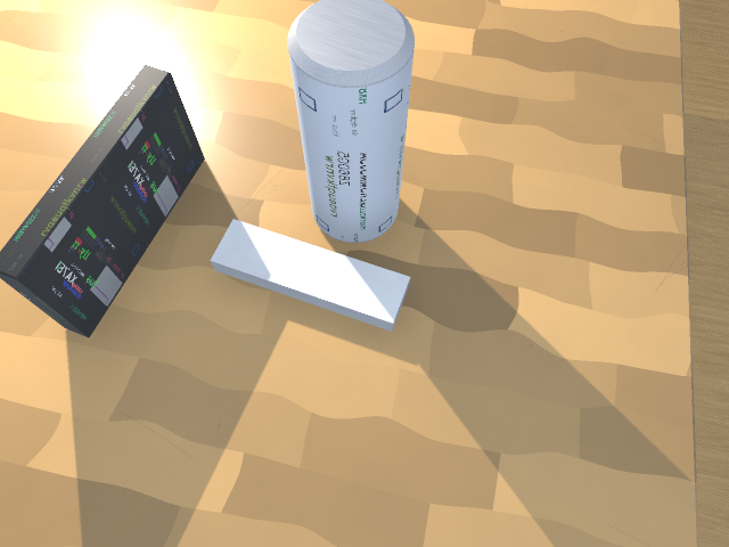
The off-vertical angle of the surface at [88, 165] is 90°.
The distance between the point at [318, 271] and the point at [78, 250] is 4.8 in.
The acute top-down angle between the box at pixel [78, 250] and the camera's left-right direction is 68°.
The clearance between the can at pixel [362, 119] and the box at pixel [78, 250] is 3.1 in.
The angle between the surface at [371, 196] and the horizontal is 90°.
